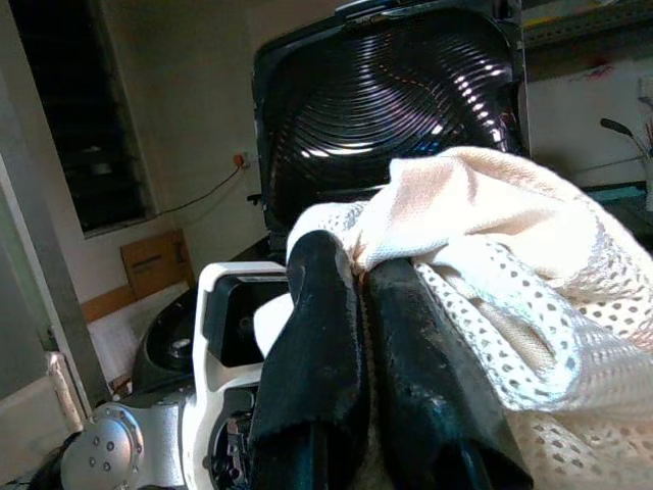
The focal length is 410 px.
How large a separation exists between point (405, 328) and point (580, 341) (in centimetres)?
2.7

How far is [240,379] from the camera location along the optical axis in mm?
186

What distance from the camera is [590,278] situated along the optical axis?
0.079 meters

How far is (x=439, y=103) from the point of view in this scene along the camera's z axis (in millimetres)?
656

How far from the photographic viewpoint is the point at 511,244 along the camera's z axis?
0.082m

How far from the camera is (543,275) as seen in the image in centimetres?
7.9

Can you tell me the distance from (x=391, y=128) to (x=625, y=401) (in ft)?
2.193

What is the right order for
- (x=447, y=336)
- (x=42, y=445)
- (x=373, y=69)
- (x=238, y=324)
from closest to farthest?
(x=447, y=336)
(x=238, y=324)
(x=42, y=445)
(x=373, y=69)

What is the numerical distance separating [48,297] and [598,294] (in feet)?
1.943

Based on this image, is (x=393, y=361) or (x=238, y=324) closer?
(x=393, y=361)

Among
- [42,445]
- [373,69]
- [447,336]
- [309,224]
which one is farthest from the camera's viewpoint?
[373,69]

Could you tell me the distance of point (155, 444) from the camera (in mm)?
218

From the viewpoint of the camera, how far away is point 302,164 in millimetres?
777

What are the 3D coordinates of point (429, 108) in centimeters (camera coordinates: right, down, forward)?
(16.5, -21.1, 66.5)

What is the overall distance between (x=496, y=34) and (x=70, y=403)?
0.785 metres

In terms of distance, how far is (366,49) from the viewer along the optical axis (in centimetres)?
70.4

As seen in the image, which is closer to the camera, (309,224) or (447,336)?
(447,336)

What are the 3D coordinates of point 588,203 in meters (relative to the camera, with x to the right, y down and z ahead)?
(0.056, -0.008, 0.089)

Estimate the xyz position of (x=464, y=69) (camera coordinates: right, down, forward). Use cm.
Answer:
(21.3, -26.2, 63.6)

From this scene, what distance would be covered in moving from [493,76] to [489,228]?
0.630m

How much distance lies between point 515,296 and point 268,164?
2.533 feet

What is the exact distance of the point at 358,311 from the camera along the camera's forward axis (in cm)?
6.7

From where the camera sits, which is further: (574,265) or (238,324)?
(238,324)
